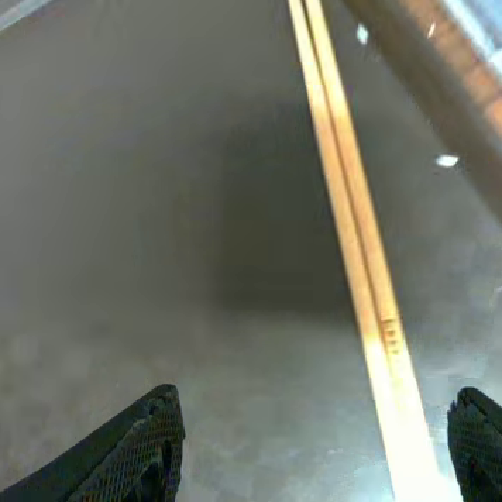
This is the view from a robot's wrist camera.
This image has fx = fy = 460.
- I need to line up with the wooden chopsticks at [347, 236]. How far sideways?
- Right: 1.3cm.
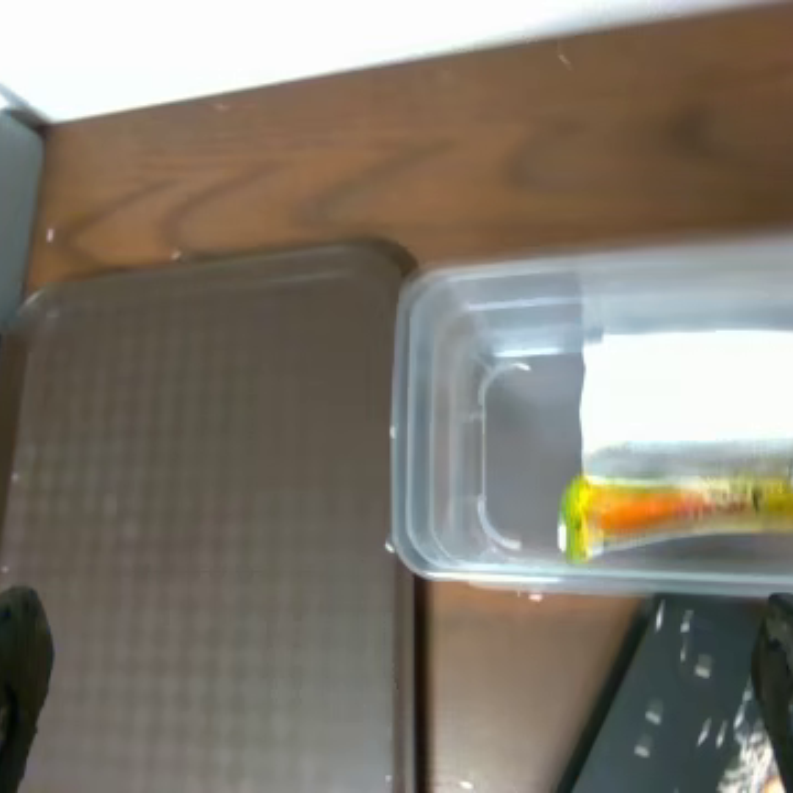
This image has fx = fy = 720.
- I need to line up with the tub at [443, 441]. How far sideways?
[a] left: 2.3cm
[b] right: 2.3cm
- [b]
